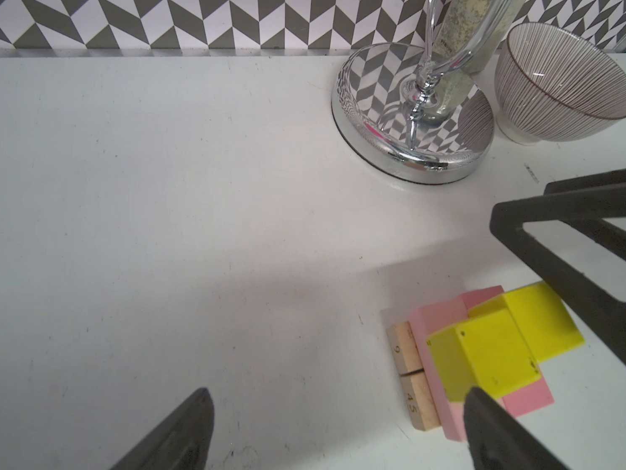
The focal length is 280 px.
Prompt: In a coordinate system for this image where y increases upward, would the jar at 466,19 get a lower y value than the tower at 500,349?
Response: no

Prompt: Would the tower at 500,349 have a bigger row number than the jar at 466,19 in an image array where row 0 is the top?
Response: yes

